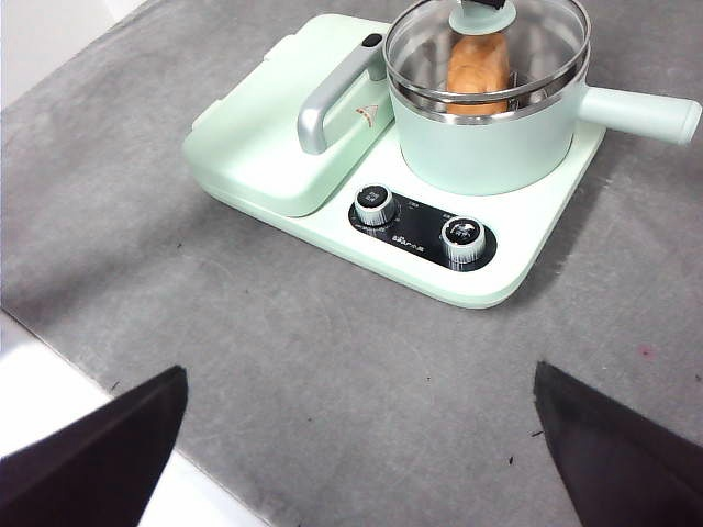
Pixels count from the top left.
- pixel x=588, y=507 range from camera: 99 millimeters
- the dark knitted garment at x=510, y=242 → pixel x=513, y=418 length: Not visible
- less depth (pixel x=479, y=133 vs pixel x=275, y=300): Pixel x=479, y=133
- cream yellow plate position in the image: Not in view
